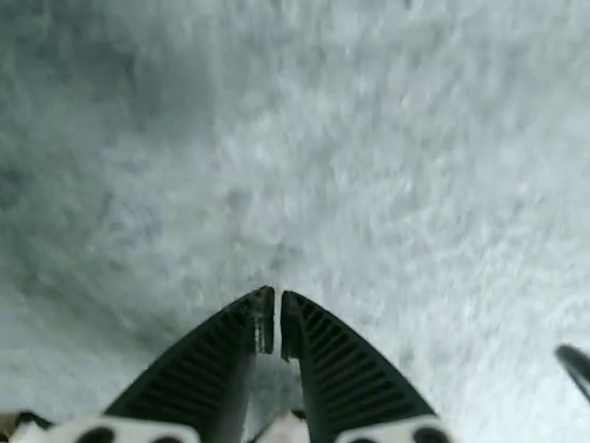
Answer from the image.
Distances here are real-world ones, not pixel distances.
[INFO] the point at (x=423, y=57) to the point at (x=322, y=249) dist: 99 millimeters
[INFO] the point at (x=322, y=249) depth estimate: 211 millimeters
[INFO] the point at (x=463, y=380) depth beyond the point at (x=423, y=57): 82 millimeters
